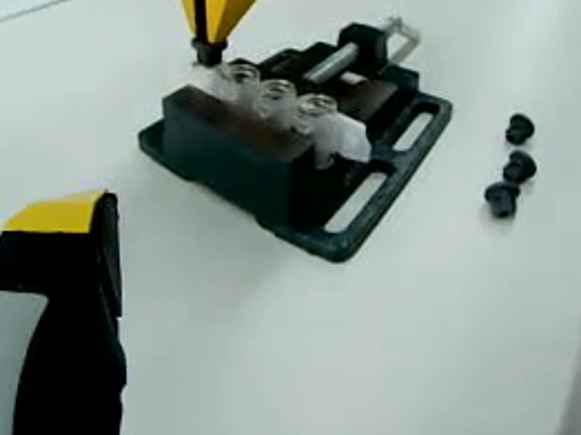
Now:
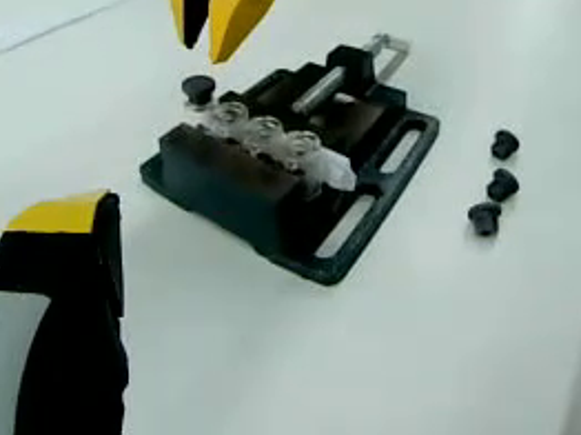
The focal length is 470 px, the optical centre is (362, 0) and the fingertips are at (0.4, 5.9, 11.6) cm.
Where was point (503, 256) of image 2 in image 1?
[518, 237]
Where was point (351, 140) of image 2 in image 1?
[365, 113]
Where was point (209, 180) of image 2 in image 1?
[214, 144]
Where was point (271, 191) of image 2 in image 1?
[282, 154]
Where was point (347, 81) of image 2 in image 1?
[359, 58]
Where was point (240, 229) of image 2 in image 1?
[245, 200]
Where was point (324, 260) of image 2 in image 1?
[334, 235]
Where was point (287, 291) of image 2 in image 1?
[293, 264]
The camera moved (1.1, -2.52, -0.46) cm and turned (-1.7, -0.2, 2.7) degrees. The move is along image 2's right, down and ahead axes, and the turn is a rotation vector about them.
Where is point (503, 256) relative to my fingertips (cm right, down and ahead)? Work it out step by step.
Same point in image 1: (518, 237)
Lens distortion: too large to triangulate
Estimated depth ≈ 20.9 cm
Right of the camera ≈ 7.3 cm
Down from the camera ≈ 13.3 cm
Offset = (right, down, depth) − fingertips = (7.3, 13.3, 20.9) − (0.4, 5.9, 11.6) = (6.9, 7.4, 9.3) cm
Would the fingertips close on that exact spot? no
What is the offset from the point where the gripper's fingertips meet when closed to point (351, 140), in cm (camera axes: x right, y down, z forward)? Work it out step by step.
Same point in image 1: (365, 113)
Lens distortion: small
With the camera's turn undone = (365, 113) rotated by (1.7, 0.2, -2.7) degrees = (372, 98)
Shift in y = 98 − 140 = -42 px
Pixels from centre = 98 − 0 = 98 px
Depth = (focal length × move down − pixels from centre × move ahead) ÷ shift = (470 × (-2.52) − 98 × (-0.46)) ÷ (-42) = (-1184.4 − (-45.08)) ÷ (-42) = -1139.32 ÷ (-42) = 27.1 cm
Right of the camera ≈ -0.7 cm
Down from the camera ≈ 8.4 cm
Offset = (right, down, depth) − fingertips = (-0.7, 8.4, 27.1) − (0.4, 5.9, 11.6) = (-1.1, 2.5, 15.5) cm
Would the fingertips close on that exact spot? no
